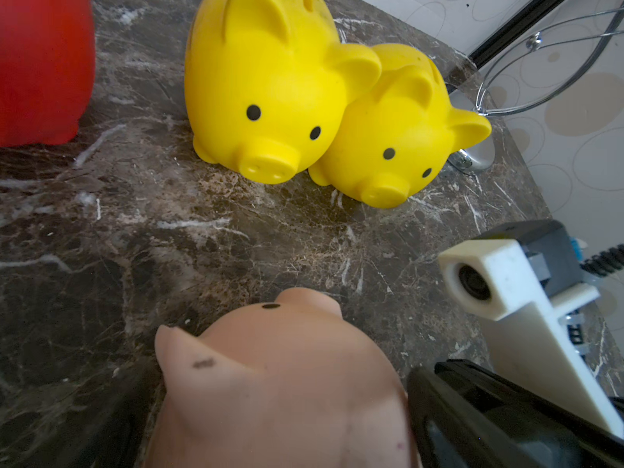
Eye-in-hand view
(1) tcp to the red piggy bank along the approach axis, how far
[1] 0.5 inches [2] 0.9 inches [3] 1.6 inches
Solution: [3]
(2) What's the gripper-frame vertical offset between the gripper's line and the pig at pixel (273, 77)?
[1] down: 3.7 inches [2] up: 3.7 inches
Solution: [2]
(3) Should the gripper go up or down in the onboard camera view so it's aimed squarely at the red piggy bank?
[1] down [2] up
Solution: [2]
